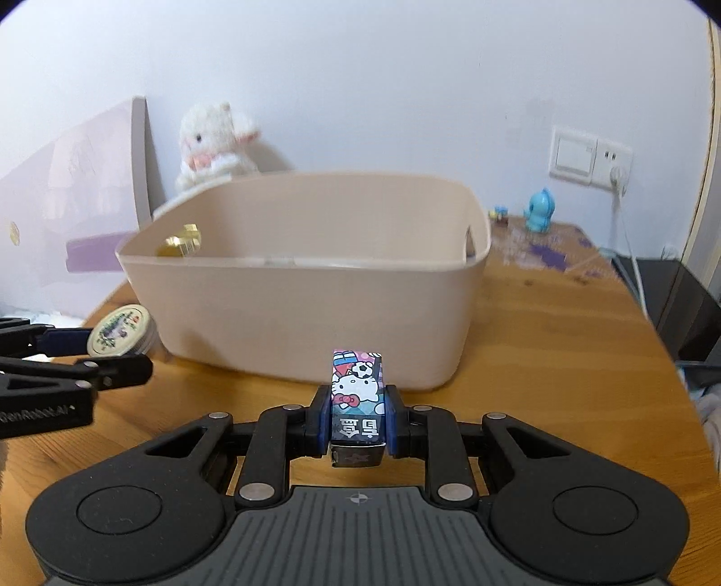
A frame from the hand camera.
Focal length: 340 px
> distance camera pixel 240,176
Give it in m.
0.488 metres
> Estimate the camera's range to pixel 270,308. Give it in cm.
20.9 centimetres
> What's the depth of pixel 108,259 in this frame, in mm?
641 millimetres
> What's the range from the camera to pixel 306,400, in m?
0.258 metres
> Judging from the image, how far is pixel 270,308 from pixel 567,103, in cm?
58.3 centimetres
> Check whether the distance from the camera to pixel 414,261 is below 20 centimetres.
no
